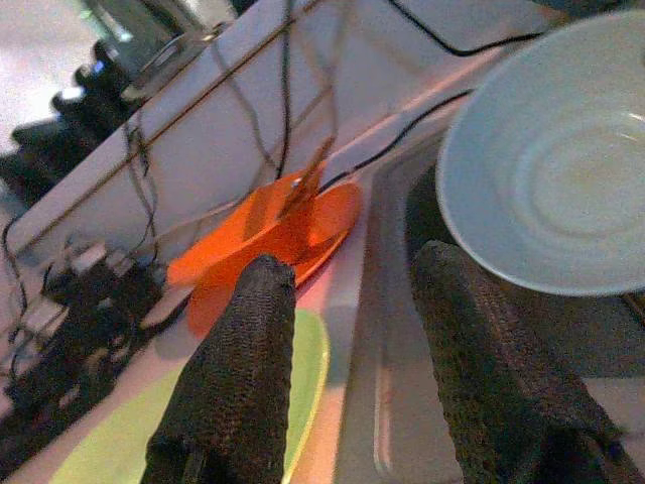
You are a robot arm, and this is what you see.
Which is the far one, the surface at x=136, y=251 or the green plate at pixel x=126, y=436? The surface at x=136, y=251.
Taking depth into account, what's the distance between the green plate at pixel x=126, y=436 and the surface at x=87, y=366? Round it. 0.19 m.
What is the distance between the camera and the surface at x=304, y=66? Round it. 0.49 m.
Determine whether the surface at x=542, y=160 is positioned farther from the camera than the surface at x=146, y=193. No.
i need the depth for the surface at x=540, y=113
Round it. 0.24 m.
Please tell me whether the surface at x=318, y=441 or the surface at x=87, y=366 is farther from the camera. The surface at x=87, y=366.
Find the real distance, not the image one, between the surface at x=318, y=441 and the surface at x=146, y=193. Round it. 0.53 m.
